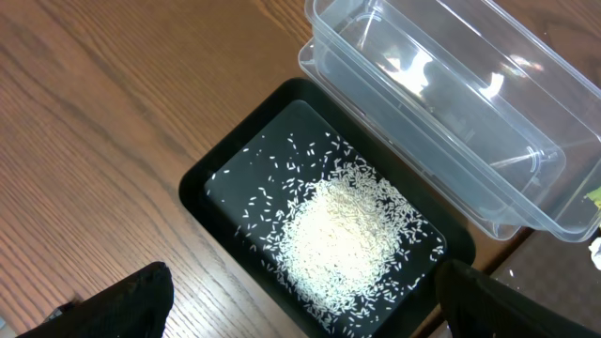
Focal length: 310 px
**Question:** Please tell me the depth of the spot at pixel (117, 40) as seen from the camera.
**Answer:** about 36.5 cm

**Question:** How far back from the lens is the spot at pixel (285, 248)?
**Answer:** about 33.3 cm

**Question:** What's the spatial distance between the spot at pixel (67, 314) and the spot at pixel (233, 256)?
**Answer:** about 27.6 cm

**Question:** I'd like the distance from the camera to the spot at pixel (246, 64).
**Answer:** about 36.7 cm

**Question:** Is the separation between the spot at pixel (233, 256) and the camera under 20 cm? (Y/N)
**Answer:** N

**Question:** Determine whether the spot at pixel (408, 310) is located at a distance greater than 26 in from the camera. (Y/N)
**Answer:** N

